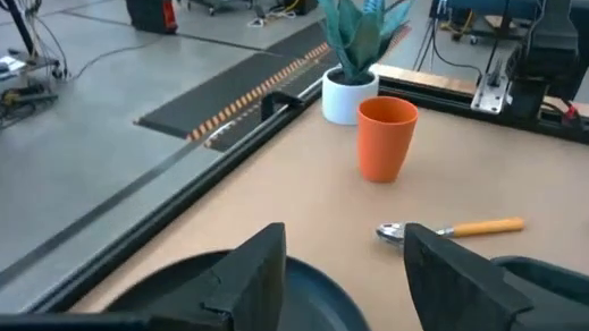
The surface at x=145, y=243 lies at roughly 44.9 cm from the camera.
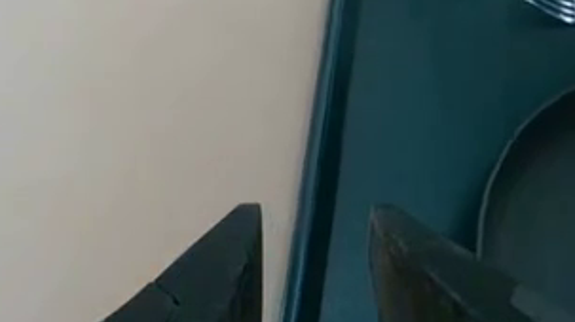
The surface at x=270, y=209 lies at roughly 39.4 cm from the camera.
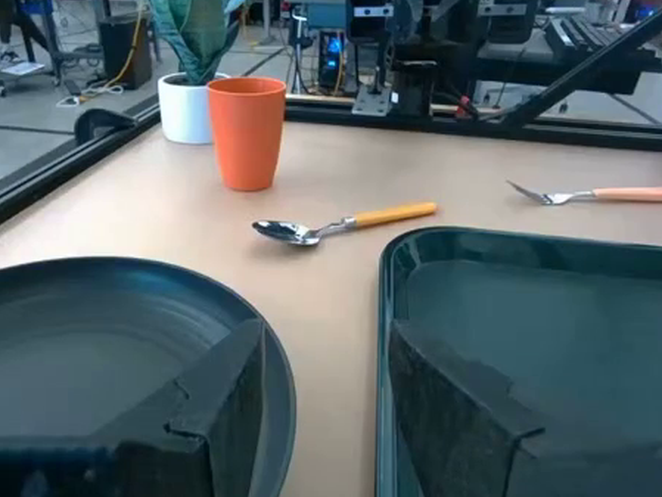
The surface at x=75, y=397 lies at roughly 25.0 cm from the camera.
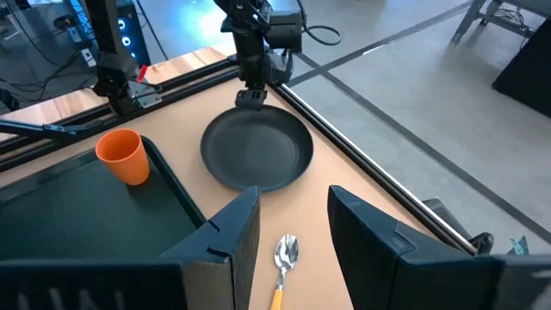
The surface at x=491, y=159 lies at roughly 188.1 cm from the camera.
